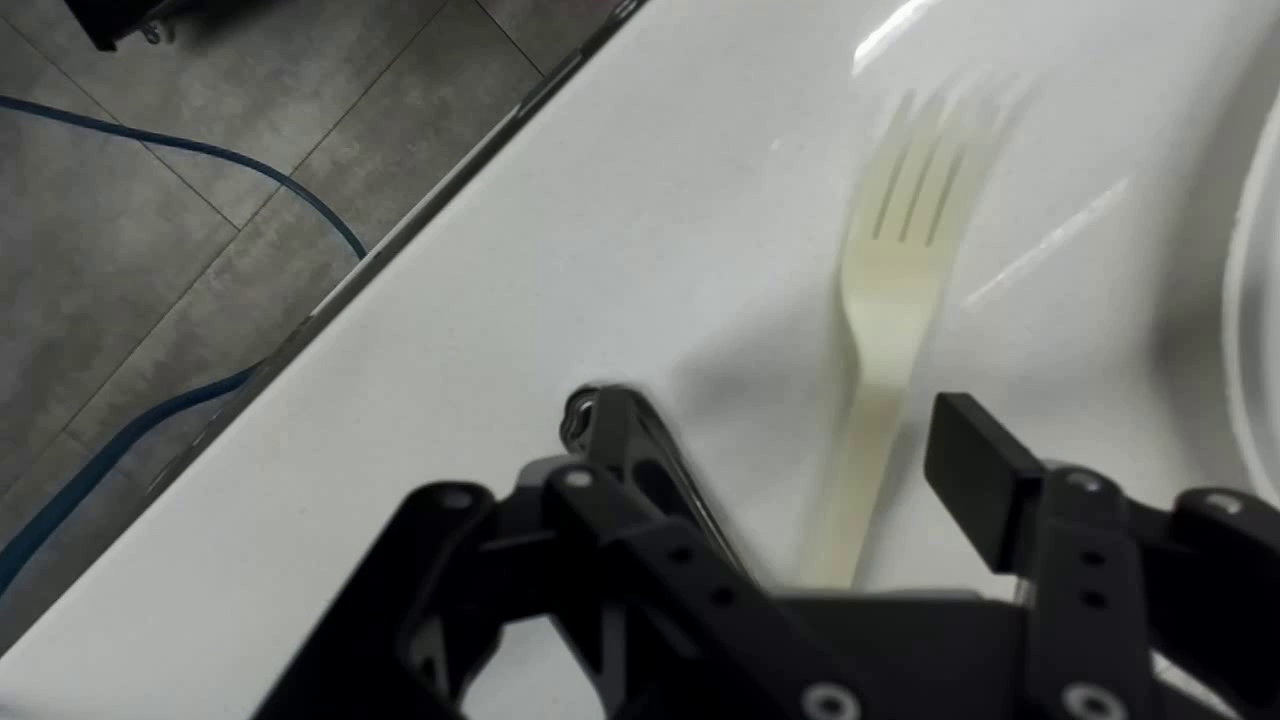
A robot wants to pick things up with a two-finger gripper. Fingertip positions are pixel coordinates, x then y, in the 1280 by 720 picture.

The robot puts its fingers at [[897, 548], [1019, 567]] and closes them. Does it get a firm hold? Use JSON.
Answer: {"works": false, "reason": "misses"}

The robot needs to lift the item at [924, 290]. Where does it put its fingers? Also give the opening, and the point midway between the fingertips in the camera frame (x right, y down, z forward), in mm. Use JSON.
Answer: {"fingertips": [[788, 419], [920, 442]], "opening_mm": 35, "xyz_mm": [53, 17, 186]}

